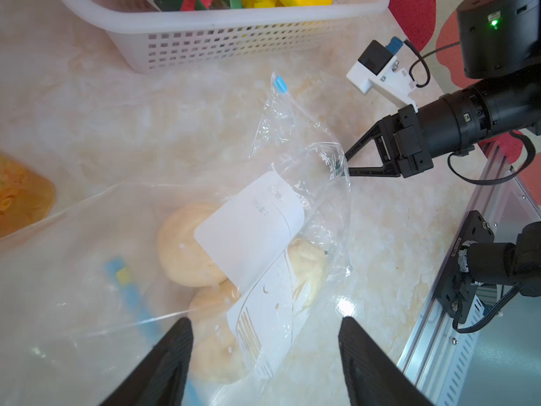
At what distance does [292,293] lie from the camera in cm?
19.6

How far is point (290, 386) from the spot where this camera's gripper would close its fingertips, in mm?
225

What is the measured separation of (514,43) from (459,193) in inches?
13.42

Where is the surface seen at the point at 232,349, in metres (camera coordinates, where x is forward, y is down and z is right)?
(0.173, 0.103, -0.029)

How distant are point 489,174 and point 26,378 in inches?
30.59

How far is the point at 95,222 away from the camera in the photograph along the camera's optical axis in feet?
0.711

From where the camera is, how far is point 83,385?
19.5 cm

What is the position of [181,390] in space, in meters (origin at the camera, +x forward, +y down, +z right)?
(0.085, 0.065, -0.033)

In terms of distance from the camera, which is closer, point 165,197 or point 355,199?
point 165,197

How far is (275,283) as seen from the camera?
182 mm

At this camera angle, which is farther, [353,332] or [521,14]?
[521,14]

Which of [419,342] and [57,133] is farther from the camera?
[419,342]

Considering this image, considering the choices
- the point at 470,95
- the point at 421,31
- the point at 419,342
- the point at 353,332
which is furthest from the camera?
the point at 421,31

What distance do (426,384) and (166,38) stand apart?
1.708 feet

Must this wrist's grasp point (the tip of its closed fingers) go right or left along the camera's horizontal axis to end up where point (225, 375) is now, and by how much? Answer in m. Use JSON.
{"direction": "left", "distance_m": 0.034}

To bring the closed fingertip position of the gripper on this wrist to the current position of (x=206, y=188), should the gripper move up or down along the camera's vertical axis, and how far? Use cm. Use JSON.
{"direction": "up", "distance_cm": 6.5}

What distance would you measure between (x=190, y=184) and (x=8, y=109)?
170mm

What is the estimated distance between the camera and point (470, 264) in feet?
1.272

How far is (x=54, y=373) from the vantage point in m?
0.189

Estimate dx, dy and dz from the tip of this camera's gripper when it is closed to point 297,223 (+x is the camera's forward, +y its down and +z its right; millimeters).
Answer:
(70, -35, 20)

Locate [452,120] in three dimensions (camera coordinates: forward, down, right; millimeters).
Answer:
(218, -74, 175)

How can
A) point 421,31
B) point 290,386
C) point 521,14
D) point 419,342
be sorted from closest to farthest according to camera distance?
1. point 521,14
2. point 290,386
3. point 419,342
4. point 421,31

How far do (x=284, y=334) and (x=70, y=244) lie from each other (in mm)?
205

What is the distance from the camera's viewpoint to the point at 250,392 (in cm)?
24.7

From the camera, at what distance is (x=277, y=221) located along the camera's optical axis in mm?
154

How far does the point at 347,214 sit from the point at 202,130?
0.225m

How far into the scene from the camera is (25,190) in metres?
0.165
